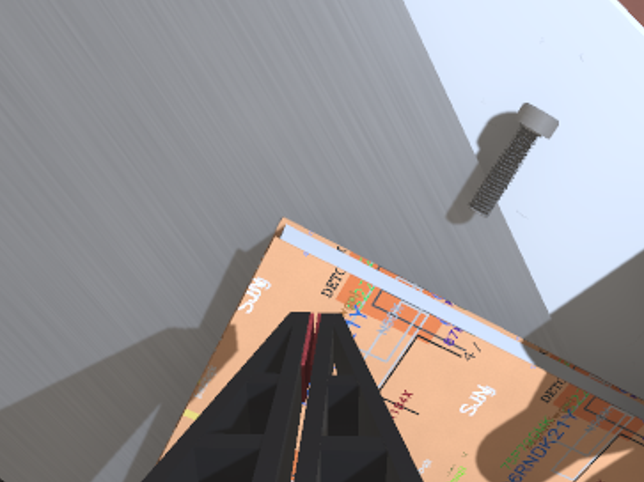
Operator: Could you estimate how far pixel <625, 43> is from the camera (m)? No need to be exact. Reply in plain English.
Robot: Depth: 0.16 m.
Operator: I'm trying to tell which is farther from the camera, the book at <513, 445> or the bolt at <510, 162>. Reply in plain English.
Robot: The book is further.
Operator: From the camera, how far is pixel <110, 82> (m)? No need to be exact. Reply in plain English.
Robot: 0.17 m, roughly.
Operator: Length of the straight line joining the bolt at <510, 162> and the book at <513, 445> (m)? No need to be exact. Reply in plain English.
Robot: The distance is about 0.10 m.
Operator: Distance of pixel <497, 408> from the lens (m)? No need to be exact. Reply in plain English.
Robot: 0.18 m, roughly.
